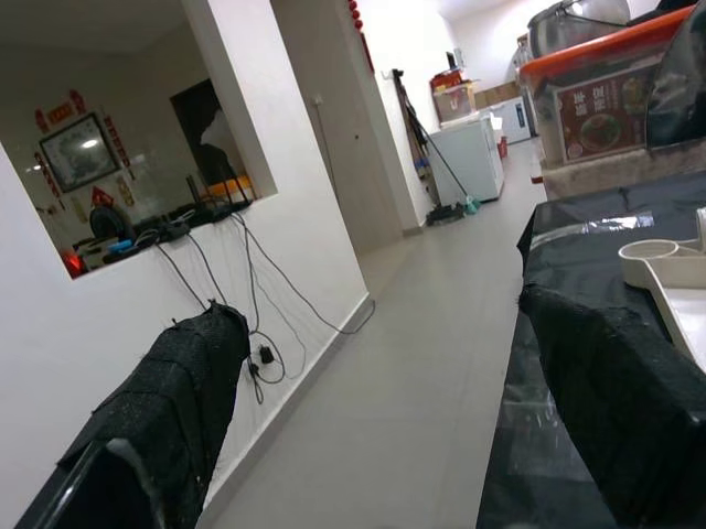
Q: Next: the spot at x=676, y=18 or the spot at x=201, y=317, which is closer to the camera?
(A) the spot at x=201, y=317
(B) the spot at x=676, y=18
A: A
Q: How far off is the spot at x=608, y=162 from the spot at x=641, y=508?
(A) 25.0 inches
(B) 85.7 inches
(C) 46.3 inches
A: C
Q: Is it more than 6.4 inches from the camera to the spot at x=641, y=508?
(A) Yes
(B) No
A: B
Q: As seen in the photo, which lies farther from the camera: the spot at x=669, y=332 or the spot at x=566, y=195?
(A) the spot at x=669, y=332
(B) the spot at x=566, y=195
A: B
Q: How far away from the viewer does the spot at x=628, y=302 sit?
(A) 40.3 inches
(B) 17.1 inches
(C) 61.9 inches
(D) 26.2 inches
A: B
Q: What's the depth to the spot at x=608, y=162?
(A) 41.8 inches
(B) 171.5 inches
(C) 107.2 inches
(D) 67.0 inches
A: A
